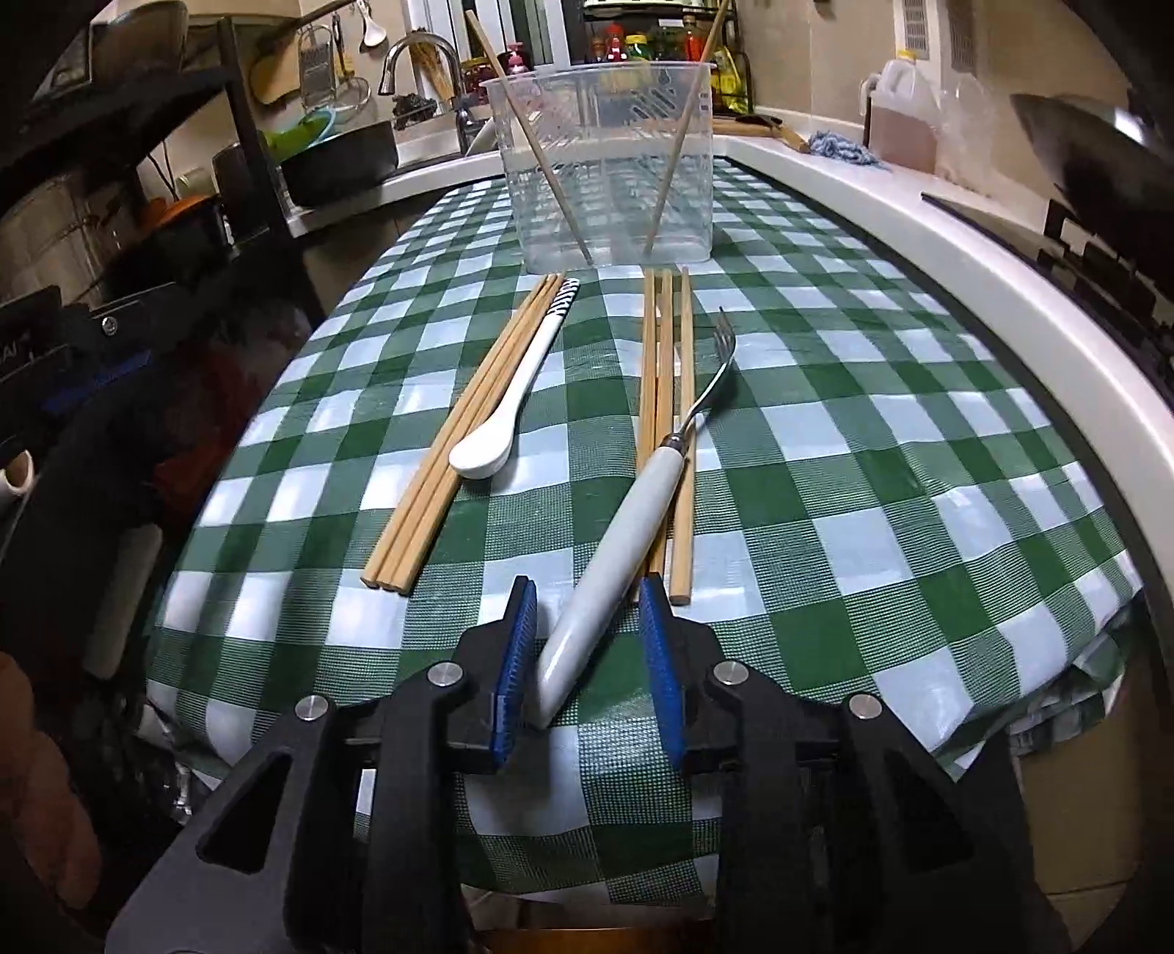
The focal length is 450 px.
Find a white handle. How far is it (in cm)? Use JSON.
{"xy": [629, 534], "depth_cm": 13.2}
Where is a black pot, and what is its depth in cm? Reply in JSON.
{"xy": [356, 160], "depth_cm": 53.0}
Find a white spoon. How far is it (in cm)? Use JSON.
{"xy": [483, 452], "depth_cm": 16.5}
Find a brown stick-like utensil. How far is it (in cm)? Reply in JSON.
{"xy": [569, 213], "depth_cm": 27.4}
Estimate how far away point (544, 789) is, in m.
0.10
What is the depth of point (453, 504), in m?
0.17
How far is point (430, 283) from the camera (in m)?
0.32
